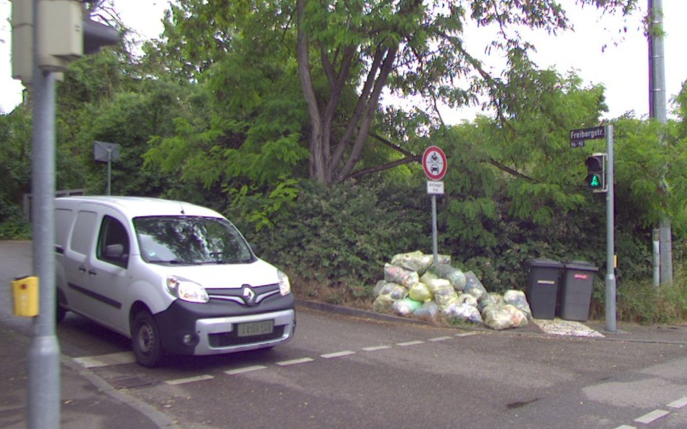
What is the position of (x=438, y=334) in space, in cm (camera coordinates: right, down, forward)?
(141, 172, 946)

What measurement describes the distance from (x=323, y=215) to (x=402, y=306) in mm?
2865

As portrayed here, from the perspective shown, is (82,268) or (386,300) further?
(386,300)

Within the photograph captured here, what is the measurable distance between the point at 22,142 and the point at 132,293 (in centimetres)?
2241

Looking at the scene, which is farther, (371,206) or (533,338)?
(371,206)

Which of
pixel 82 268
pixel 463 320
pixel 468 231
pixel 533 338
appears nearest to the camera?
pixel 82 268

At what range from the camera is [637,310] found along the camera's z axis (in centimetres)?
1194

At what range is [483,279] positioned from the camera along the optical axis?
11.2m

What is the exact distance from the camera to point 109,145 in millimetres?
19808

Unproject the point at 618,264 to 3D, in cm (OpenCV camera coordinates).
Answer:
(557, 99, 1291)

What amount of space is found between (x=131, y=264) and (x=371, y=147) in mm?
9340

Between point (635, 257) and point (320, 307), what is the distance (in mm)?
6659

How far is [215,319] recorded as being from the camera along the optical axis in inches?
266

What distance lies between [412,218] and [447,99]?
244cm

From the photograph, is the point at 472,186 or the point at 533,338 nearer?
the point at 533,338

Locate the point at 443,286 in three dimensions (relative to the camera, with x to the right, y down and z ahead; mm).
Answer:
(1689, 1165, 10790)

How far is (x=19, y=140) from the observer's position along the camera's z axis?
2594 cm

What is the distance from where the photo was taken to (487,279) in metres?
12.1

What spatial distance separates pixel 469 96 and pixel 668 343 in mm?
5660

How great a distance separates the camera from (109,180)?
19703 millimetres

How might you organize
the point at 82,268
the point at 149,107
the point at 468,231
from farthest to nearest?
the point at 149,107, the point at 468,231, the point at 82,268

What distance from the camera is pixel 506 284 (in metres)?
12.1

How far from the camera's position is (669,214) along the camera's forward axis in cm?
1220
